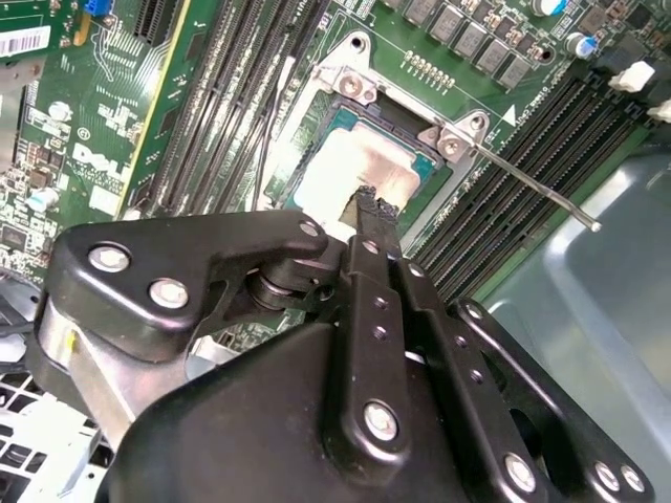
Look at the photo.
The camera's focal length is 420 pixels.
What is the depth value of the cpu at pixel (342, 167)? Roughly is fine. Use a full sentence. The z-distance from the camera to the cpu at pixel (342, 167) is 17 cm.
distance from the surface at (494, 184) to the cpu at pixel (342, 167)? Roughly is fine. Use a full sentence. The segment joining the surface at (494, 184) and the cpu at pixel (342, 167) has a length of 6 cm.
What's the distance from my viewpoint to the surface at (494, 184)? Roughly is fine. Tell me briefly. The depth of the surface at (494, 184) is 17 cm.
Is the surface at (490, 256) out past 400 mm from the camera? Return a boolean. false
